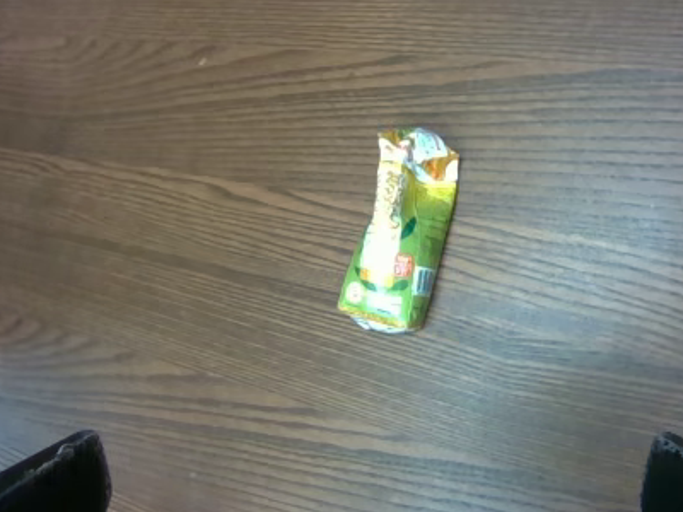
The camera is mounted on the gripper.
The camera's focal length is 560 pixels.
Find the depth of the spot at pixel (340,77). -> Approx. 45.2 centimeters
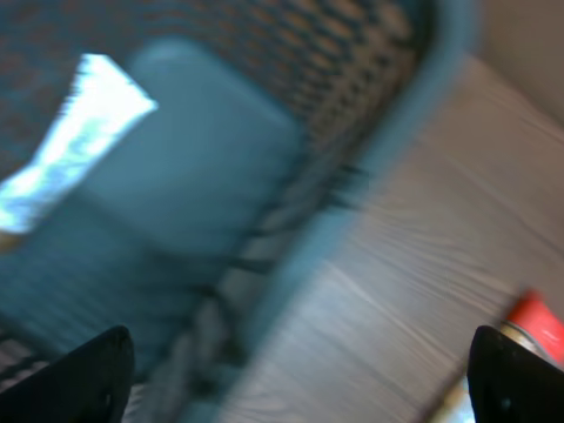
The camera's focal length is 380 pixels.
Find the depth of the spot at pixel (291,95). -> Approx. 42.1 centimeters
